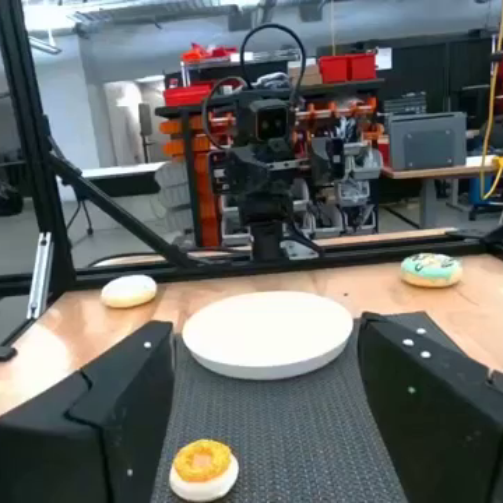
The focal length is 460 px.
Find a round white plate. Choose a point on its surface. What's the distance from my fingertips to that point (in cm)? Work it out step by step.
Where the fingertips would meet: at (268, 332), depth ≈ 10.9 cm
Round white plate: at (264, 336), depth ≈ 52.0 cm
Ahead = object depth - fingertip depth = 52.0 - 10.9 = 41.1 cm
Right of the fingertips ≈ 3.6 cm
Down from the fingertips ≈ 7.4 cm
Total distance = √(ahead² + right² + down²) = √(41.1² + 3.6² + 7.4²) = 41.9 cm
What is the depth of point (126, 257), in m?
0.884
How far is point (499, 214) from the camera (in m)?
3.084
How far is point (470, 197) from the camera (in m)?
3.309
